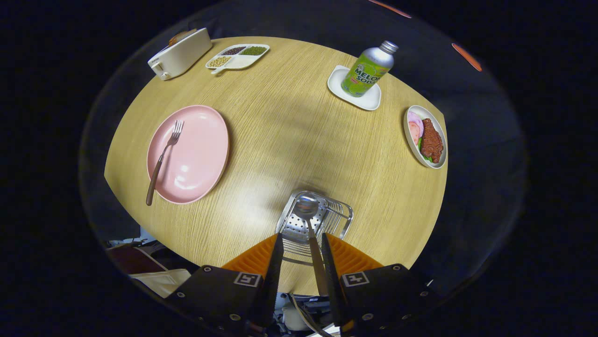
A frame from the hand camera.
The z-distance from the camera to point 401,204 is 295 millimeters.
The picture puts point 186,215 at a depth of 225 millimeters.
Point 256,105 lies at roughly 263 millimeters from the camera.
